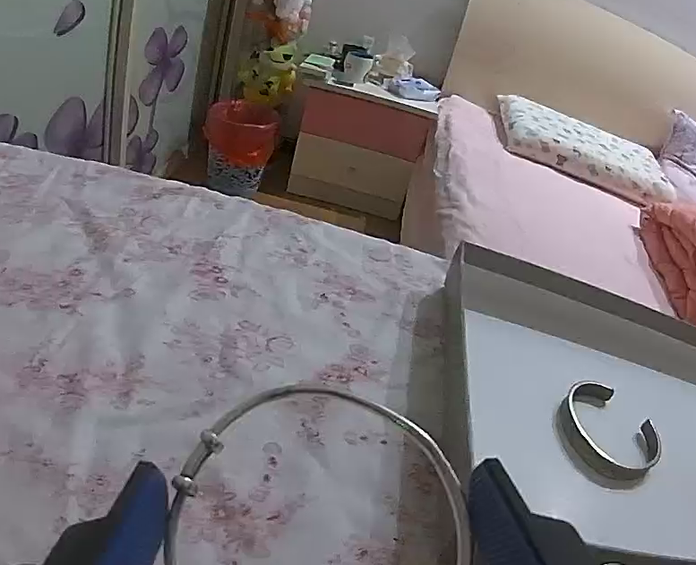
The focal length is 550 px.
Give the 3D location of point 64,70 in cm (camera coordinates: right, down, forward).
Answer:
(-63.9, -50.3, 107.7)

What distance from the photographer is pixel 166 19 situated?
146.1 cm

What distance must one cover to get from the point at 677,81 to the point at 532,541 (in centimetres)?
232.5

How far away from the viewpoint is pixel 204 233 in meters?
0.342

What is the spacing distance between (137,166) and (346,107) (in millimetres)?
713

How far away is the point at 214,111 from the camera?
1.831 meters

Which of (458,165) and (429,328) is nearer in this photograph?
(429,328)

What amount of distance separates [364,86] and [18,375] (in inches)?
69.34

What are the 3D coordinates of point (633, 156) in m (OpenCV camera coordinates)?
(1.032, -0.475, 1.770)

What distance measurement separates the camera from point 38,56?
959 mm

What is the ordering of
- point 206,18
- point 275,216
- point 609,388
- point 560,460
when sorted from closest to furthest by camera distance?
point 560,460
point 609,388
point 275,216
point 206,18

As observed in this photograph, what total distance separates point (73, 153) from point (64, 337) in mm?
1208

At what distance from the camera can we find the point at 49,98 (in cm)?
105.9

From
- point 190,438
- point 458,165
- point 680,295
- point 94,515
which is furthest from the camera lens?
point 458,165

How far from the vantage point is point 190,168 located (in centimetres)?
197.8

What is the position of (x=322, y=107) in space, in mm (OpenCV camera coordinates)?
(-81, -600, 1824)

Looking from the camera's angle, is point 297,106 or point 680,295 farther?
point 297,106

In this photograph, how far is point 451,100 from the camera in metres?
1.909

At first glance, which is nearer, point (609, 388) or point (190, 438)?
point (190, 438)

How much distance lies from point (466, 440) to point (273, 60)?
189.1 cm

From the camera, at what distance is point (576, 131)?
176.9 cm

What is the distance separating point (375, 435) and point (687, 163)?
85.37 inches

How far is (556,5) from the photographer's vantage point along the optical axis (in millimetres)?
1772
